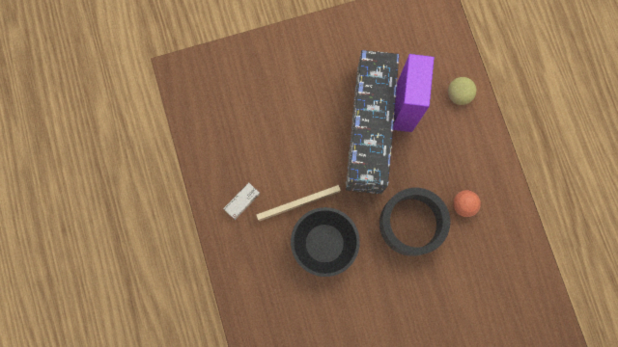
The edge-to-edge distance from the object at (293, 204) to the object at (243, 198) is 0.021 metres.
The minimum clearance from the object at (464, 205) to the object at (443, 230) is 0.017 metres.
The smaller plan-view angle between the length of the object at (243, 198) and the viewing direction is 44°.
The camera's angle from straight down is 10°.
